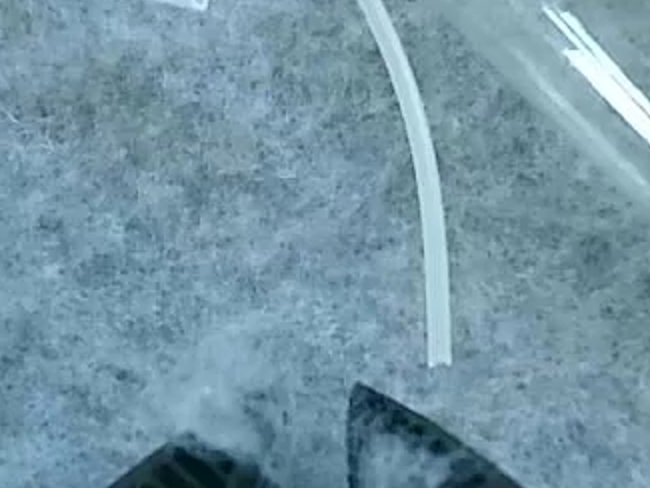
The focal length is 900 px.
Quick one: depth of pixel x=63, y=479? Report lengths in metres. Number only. 0.13
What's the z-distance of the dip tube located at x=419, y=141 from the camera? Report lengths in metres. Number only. 0.13
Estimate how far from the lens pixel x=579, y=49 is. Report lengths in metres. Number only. 0.13
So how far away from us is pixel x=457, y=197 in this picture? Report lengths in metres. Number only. 0.13
